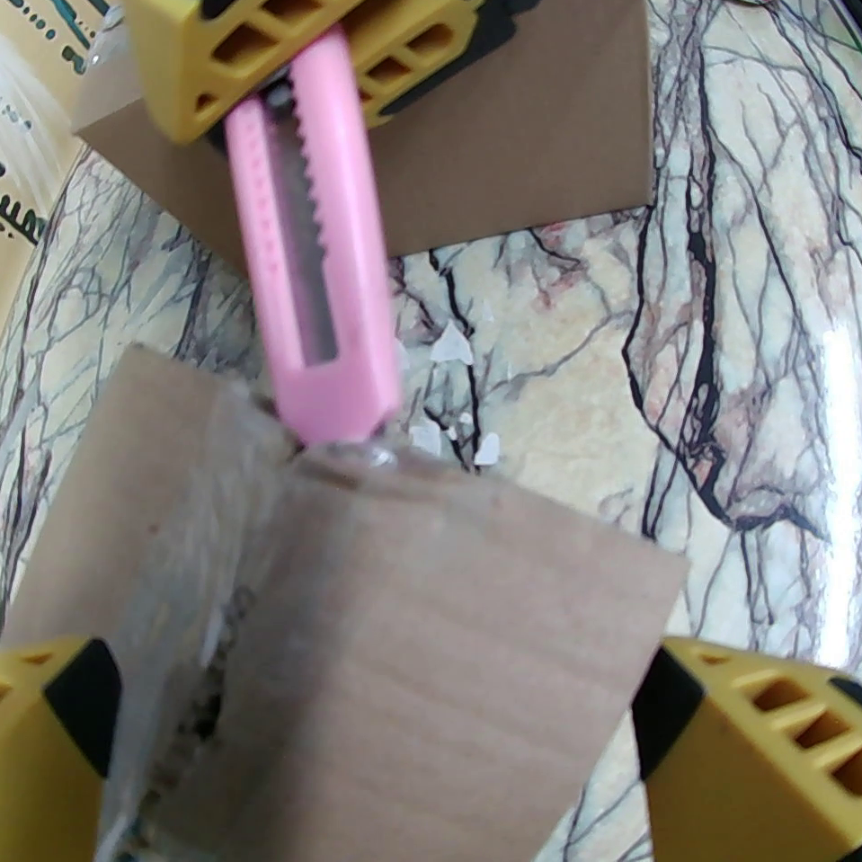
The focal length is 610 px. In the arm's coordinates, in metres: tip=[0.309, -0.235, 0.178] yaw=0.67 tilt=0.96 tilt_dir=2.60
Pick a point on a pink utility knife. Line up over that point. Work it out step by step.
Pink utility knife: pixel (297, 137)
Where the gripper would land: (343, 660)
Offset right in the image: about 0.001 m
Offset up in the image: about 0.093 m
Image right, in the arm's axes = (cos(yaw), sin(yaw)) = (cos(0.67), sin(0.67)) = (0.784, 0.621)
Image up, in the arm's axes = (-sin(yaw), cos(yaw)) = (-0.621, 0.784)
Move = offset right * image right + offset up * image up = 0.001 * (0.784, 0.621) + 0.093 * (-0.621, 0.784) = (-0.057, 0.074) m
Target = tip + move = (0.309, -0.235) + (-0.057, 0.074) = (0.252, -0.161) m
Distance to move = sqrt((-0.057)^2 + 0.074^2) = 0.093 m
Lined up before the move (within 0.02 m)? 0.093 >= 0.02, so no
